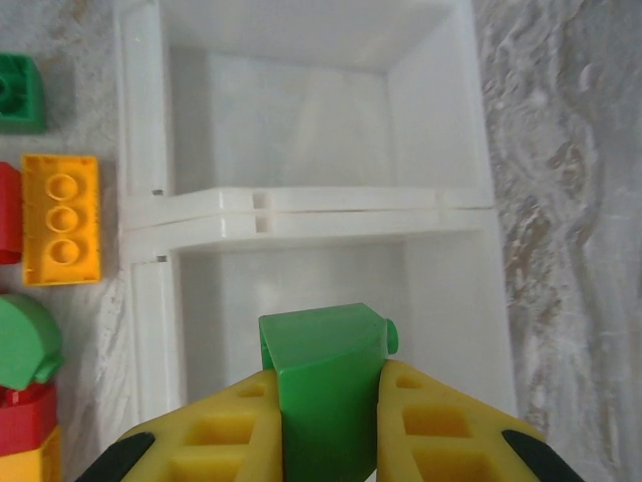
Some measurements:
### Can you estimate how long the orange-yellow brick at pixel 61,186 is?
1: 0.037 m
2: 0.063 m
2

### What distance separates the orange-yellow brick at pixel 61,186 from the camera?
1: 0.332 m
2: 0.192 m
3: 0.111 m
2

